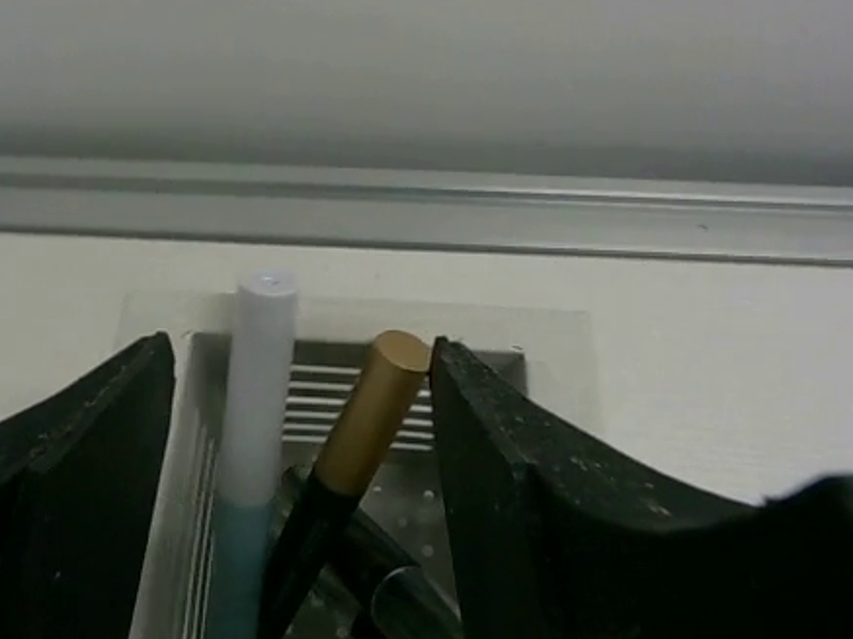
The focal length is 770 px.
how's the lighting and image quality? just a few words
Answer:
dim and a bit soft
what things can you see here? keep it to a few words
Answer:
pens or markers, slotted holder, gripper fingers
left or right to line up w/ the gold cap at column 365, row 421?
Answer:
right
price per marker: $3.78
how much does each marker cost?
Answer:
each marker costs $3.78.
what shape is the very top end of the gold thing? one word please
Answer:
round
